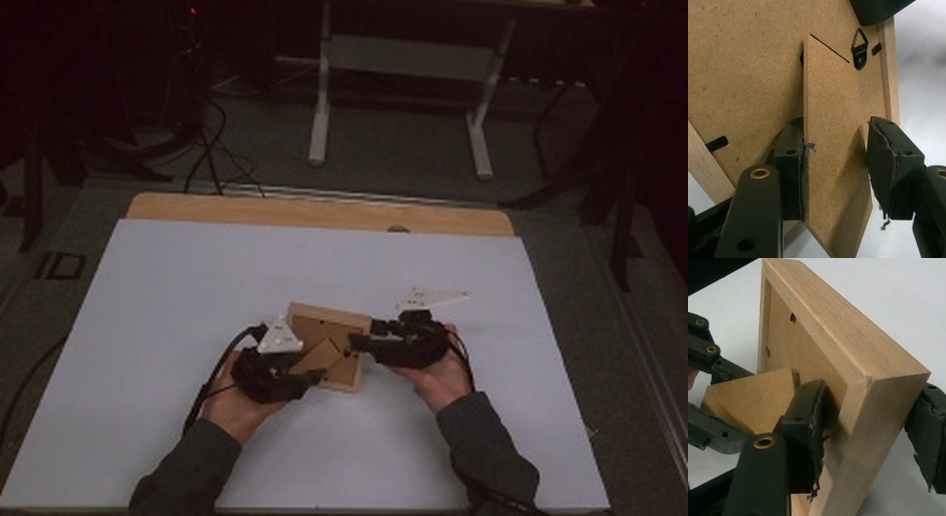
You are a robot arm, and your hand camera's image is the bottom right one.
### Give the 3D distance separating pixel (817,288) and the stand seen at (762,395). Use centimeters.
6.4 cm.

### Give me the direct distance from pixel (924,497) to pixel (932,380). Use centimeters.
9.1 cm.

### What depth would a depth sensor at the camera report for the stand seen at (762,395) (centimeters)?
14.6 cm.

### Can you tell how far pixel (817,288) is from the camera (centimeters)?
12.6 cm.

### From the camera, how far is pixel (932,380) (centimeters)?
19.5 cm.

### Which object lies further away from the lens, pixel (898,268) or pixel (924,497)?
Pixel (898,268).

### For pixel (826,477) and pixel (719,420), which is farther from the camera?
Pixel (719,420).

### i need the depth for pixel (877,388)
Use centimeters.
6.9 cm.

